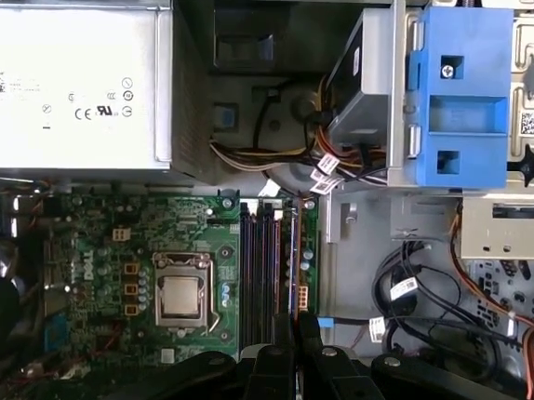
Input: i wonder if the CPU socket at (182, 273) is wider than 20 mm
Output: yes
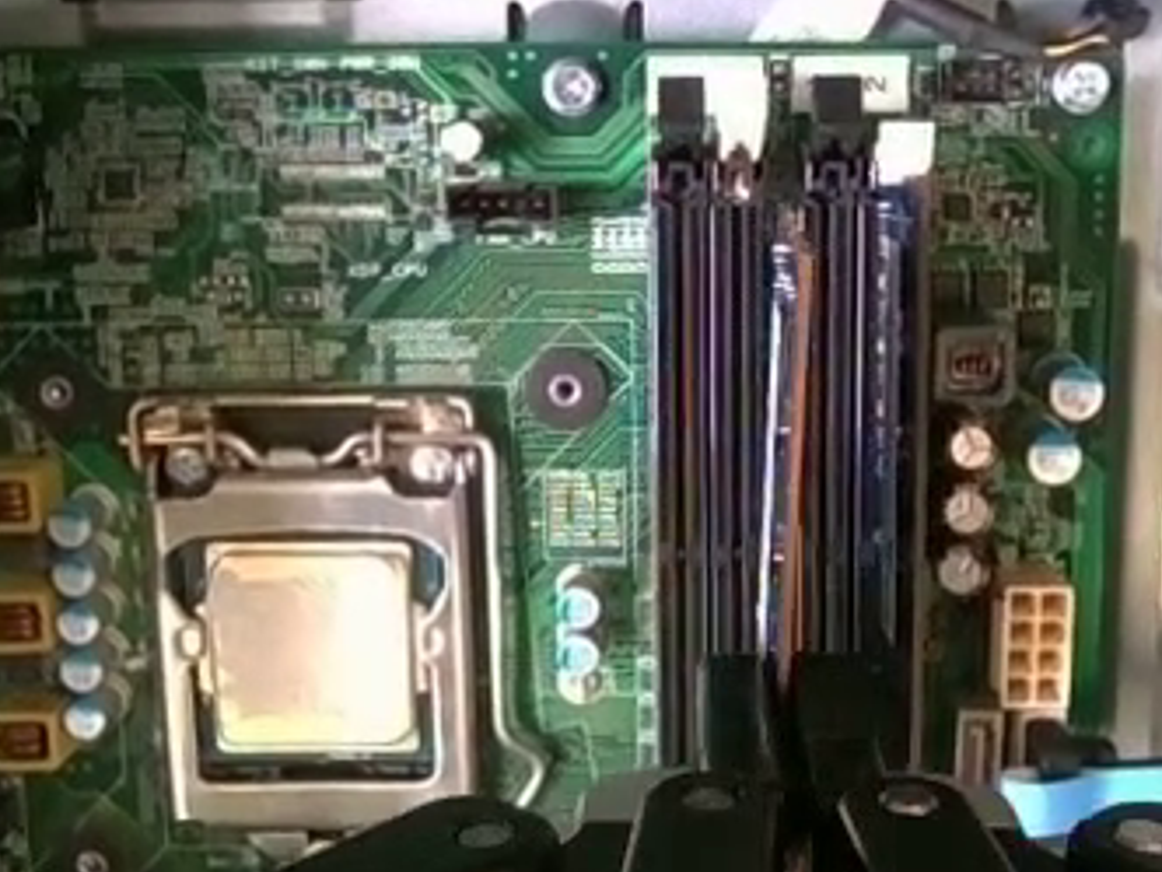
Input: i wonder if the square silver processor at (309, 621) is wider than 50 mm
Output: no
